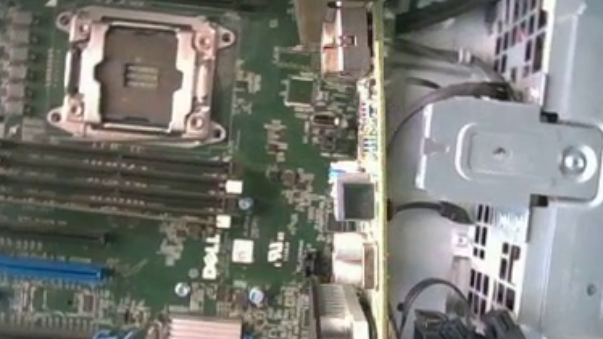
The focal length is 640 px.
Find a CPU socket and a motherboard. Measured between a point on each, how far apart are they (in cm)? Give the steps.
CPU socket: at (137, 66), depth ≈ 36.5 cm
Motherboard: at (110, 147), depth ≈ 36.6 cm
Offset across the image ≈ 4.9 cm
Depth offset = 36.6 − 36.5 = 0.1 cm
Distance = √(offset across the image² + depth offset²) = √(4.9² + 0.1²) = 4.9 cm
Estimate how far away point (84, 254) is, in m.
0.369
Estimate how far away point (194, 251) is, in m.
0.373
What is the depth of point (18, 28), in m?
0.360
